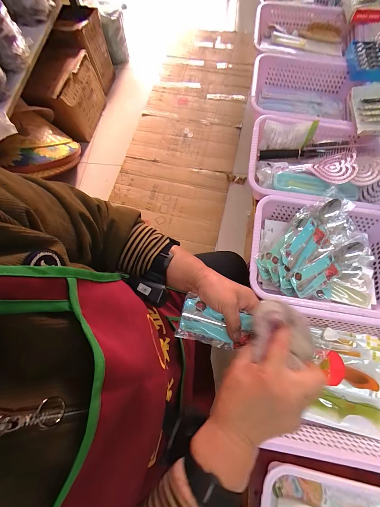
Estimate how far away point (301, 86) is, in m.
0.639
